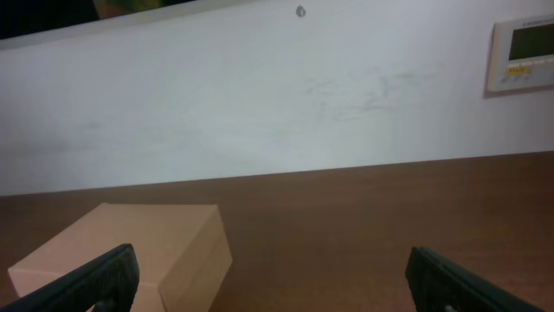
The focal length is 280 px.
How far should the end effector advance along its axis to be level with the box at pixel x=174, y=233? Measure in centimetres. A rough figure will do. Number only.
19
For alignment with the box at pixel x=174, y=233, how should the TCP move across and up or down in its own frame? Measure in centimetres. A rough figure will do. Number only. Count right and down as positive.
[-12, 15]
